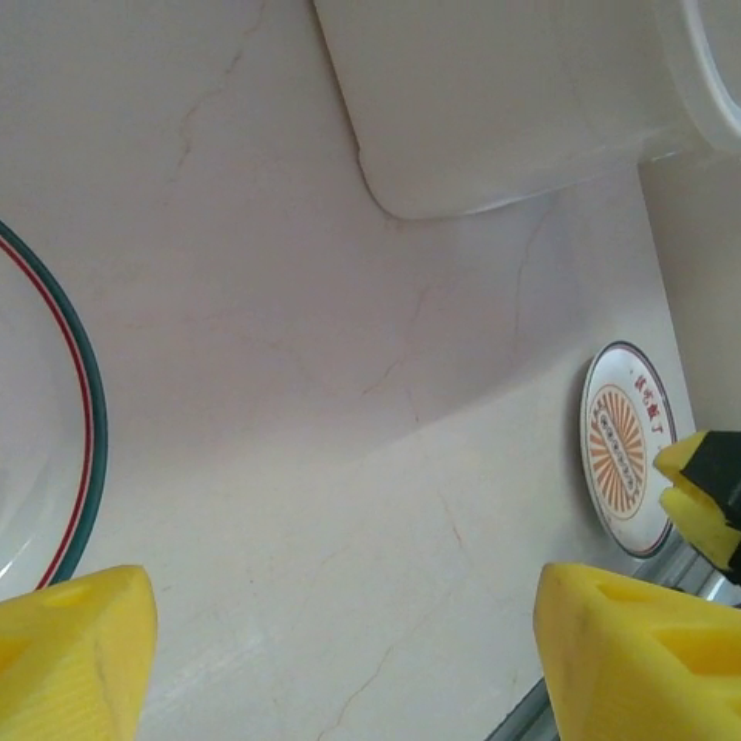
In a horizontally flipped, selfie-style version of this photo, is the plastic bin at [519, 107] on the right or left?
[1] left
[2] right
[1]
Where should a robot be, left or right of the plastic bin at [519, 107], to push it away from the side edge of the picture it's nearest?
[1] right
[2] left
[1]
